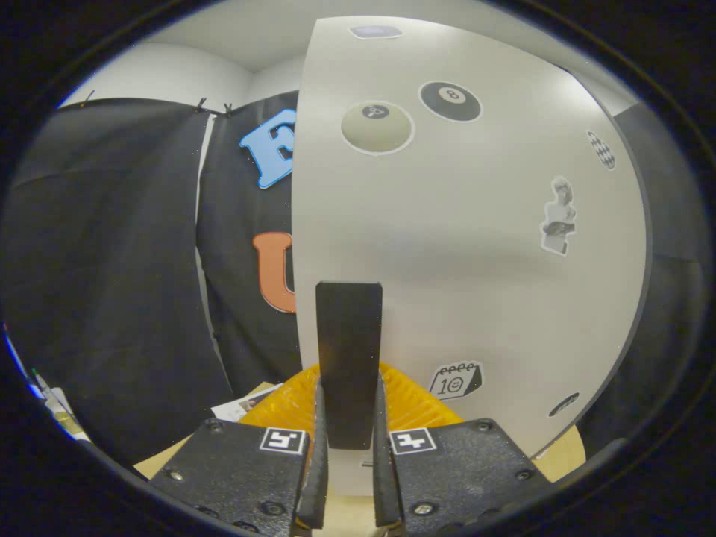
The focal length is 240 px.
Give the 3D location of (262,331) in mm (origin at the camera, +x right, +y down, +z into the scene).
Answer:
(-375, 287, 870)

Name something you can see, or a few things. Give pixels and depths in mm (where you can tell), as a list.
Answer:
- black upright bar handle [348, 350]: 116 mm
- white shoe cabinet door [460, 246]

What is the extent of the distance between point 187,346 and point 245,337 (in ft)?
0.944

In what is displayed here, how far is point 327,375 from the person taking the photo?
11.6 centimetres

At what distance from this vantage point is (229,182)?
0.827m

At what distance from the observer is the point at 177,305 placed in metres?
0.775

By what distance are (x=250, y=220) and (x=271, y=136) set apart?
0.398m

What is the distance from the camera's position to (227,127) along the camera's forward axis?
0.795 m

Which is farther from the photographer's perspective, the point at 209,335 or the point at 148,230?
the point at 209,335

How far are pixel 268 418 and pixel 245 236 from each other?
0.886m

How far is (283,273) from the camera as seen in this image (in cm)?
82.1

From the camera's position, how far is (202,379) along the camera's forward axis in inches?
32.39

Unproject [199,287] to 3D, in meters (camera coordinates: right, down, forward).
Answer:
(-0.694, 0.095, 0.887)

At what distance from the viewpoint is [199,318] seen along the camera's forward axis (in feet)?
2.866

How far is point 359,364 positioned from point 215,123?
52.07 inches

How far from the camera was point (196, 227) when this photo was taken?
87.8 centimetres
